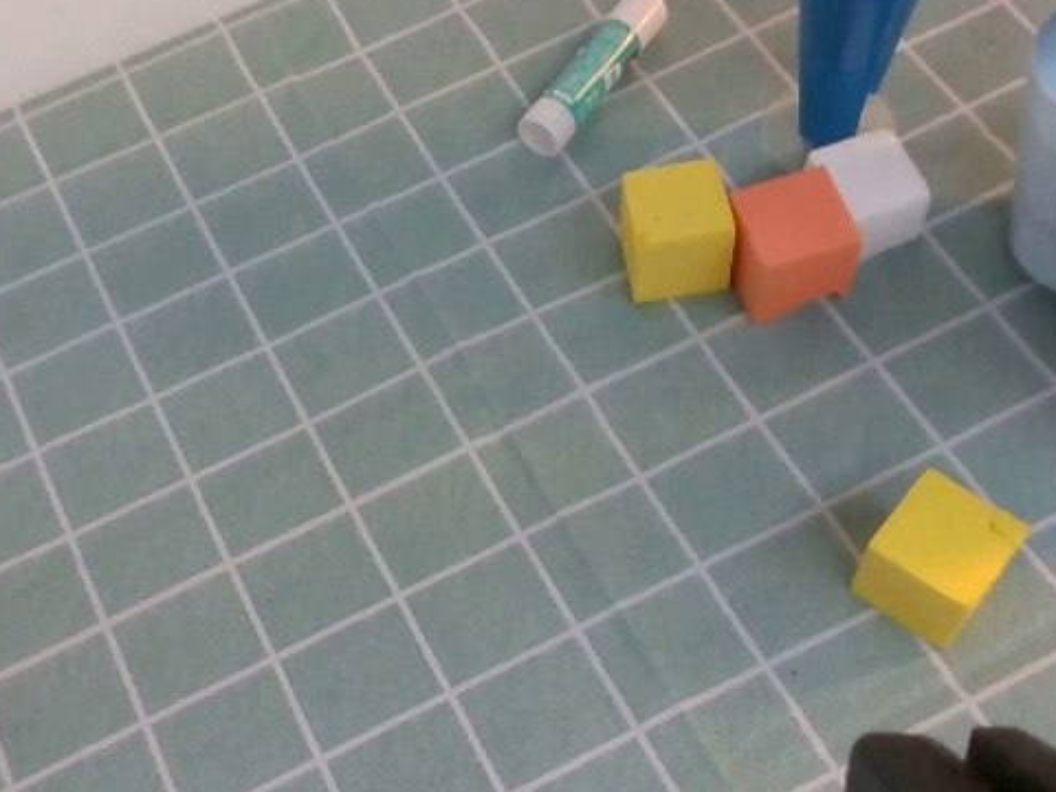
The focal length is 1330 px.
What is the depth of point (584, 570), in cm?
46.1
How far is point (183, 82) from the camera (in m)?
0.59
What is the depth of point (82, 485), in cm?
50.0
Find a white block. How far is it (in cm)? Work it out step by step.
Position in the image: (876, 174)
Edge pixels: (847, 139), (908, 241)
Apparent span = sqrt((908 - 847)^2 + (241 - 139)^2) = 119 px
Physical span: about 4.4 cm
Distance = focal length * physical span / apparent span = 1330 * 4.4 / 119 = 49.2 cm
